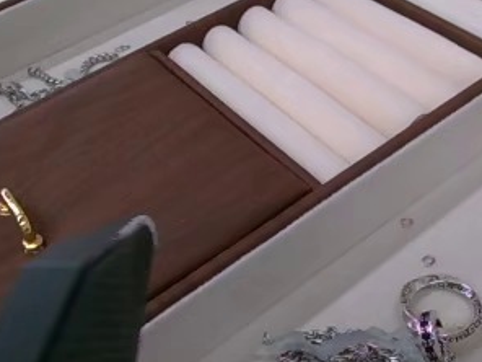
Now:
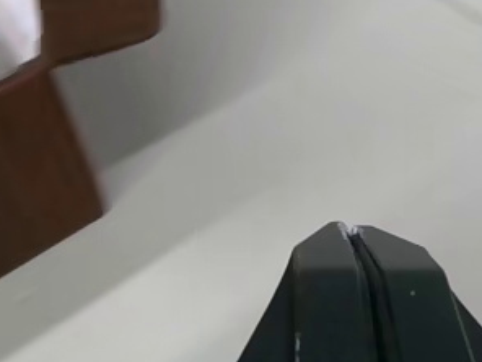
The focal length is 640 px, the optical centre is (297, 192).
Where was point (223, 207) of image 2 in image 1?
out of view
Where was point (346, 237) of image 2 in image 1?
on the gripper
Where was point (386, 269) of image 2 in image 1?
on the gripper
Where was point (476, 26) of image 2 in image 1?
out of view
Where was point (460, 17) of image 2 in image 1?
out of view
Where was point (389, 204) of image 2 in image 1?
out of view
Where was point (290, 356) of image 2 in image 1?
on the gripper
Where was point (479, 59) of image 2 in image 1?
out of view
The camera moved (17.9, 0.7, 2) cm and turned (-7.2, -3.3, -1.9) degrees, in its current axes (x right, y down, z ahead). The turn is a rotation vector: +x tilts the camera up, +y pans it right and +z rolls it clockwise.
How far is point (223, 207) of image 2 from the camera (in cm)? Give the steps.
Same point in image 1: out of view, so can't triangulate
Estimated depth ≈ 16.3 cm
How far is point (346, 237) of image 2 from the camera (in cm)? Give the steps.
Same point in image 1: it moves with the camera, so can't triangulate
Estimated depth ≈ 8.9 cm
